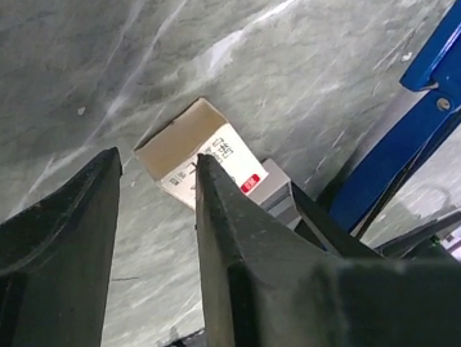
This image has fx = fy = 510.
To center on the small box at pixel x=200, y=130, the arm must translate right.
The camera is separated from the small box at pixel x=200, y=130 by 6.5in.
